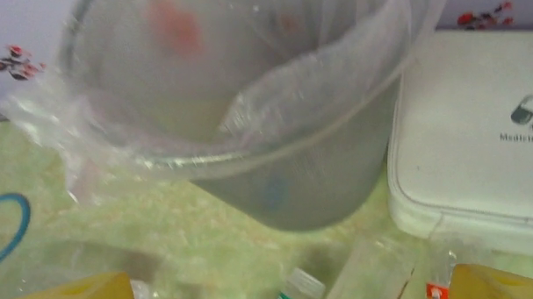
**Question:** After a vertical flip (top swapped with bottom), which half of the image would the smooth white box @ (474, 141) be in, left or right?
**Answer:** right

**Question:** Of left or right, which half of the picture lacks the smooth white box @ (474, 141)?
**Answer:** left

